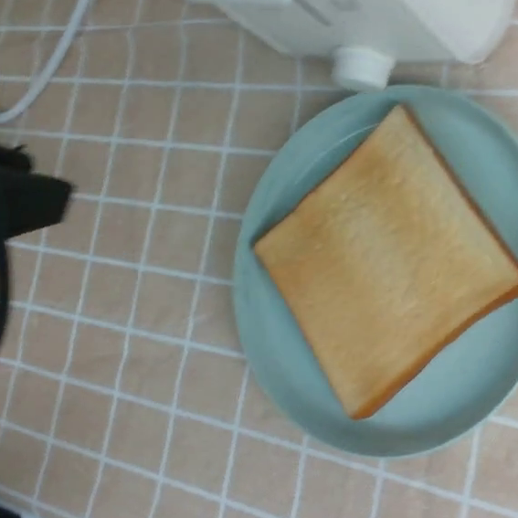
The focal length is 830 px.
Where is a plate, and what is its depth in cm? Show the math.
Position in the image: (475, 395)
Opposite edges: (353, 453), (436, 88)
Apparent size = sqrt((436 - 353)^2 + (453 - 88)^2) = 374 px
Actual size ≈ 19.2 cm
Distance from the camera = focal length * actual size / apparent size = 830 * 19.2 / 374 = 42.6 cm
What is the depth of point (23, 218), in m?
0.401
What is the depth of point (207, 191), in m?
0.516
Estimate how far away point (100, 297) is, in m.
0.549
